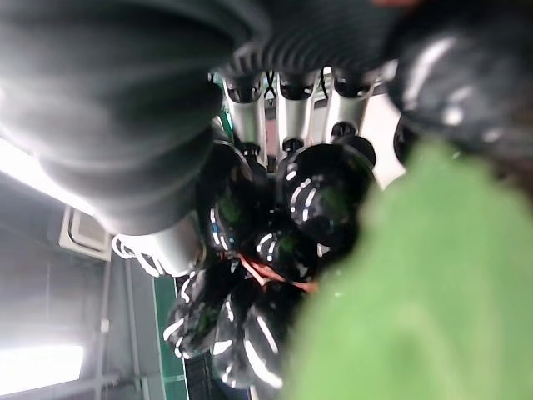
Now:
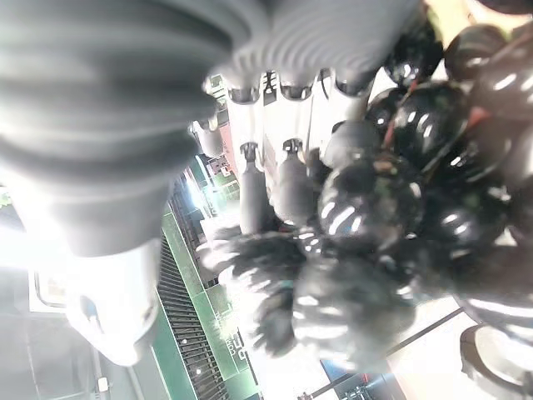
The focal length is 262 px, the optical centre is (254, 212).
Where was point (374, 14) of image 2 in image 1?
moved
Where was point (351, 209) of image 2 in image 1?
moved
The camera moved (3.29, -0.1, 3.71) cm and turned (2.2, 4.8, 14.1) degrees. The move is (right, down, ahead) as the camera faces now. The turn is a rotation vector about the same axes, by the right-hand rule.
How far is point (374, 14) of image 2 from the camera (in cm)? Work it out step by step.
Same point in image 1: it moved, so can't triangulate
Estimated depth: about 6.4 cm
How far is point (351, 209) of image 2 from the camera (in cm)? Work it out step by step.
Same point in image 1: it moved, so can't triangulate
Estimated depth: about 7.8 cm
